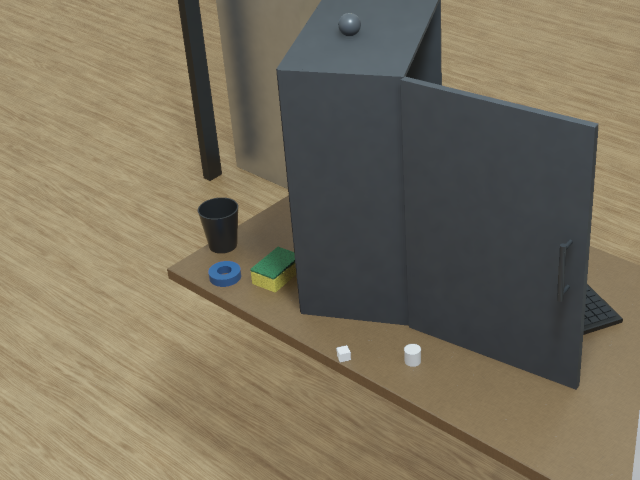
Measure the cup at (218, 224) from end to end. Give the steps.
Actual size ≈ 12.7 cm
Edge pixels: (218, 197), (218, 253)
Size in pixels = 253 - 197 = 56 px
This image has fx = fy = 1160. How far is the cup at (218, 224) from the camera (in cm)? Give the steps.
Depth = focal length · actual size / size in pixels = 1160 · 12.7 / 56 = 263.1 cm
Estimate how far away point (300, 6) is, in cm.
367.7
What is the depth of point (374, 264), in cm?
227.6
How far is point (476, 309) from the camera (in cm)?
219.3
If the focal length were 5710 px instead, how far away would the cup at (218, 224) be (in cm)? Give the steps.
Depth = focal length · actual size / size in pixels = 5710 · 12.7 / 56 = 1294.9 cm
